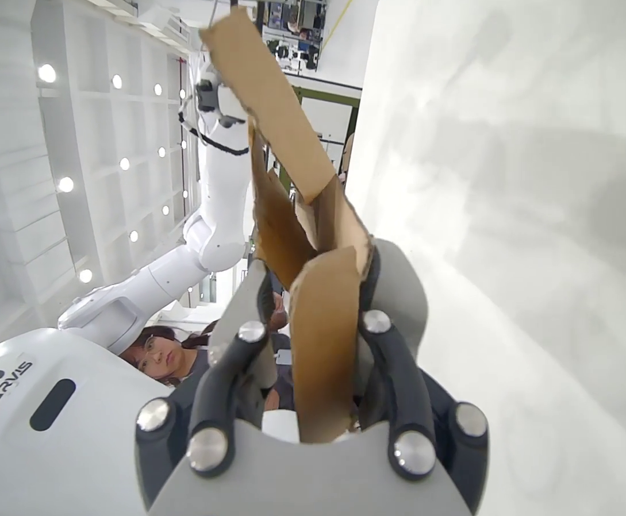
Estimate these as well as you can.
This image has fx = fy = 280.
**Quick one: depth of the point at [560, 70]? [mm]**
169

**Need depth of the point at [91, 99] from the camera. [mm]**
4374

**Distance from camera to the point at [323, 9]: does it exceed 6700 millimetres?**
no

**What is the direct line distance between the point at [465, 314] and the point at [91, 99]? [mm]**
6240

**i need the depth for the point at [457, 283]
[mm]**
273

